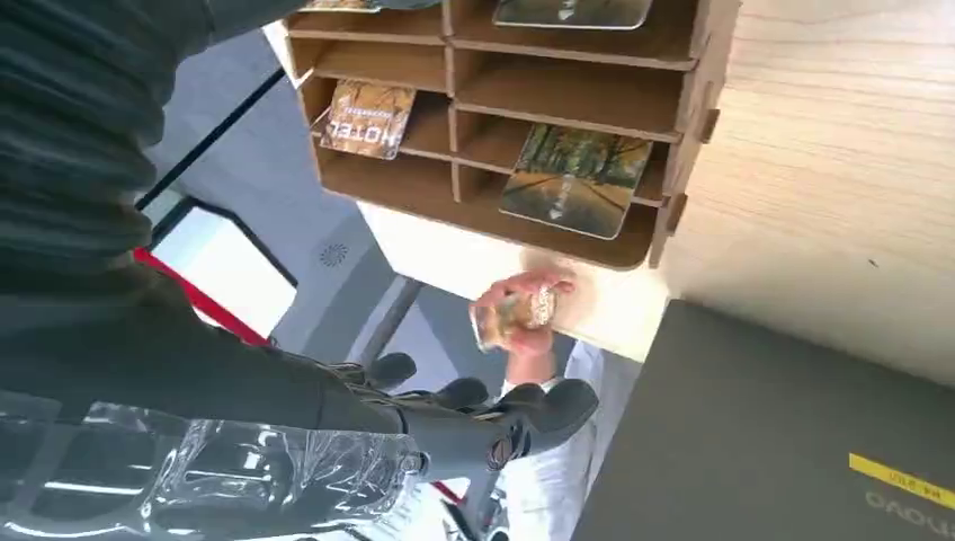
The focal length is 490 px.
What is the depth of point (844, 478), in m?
0.322
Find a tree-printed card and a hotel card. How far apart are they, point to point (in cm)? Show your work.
Tree-printed card: at (574, 177), depth ≈ 19.9 cm
Hotel card: at (366, 116), depth ≈ 24.7 cm
Offset in the image plane ≈ 10.4 cm
Depth offset = 24.7 - 19.9 = 4.8 cm
Total distance = √(offset in the image plane² + depth offset²) = √(10.4² + 4.8²) = 11.5 cm
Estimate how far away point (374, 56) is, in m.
0.243
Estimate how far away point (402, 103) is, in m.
0.239
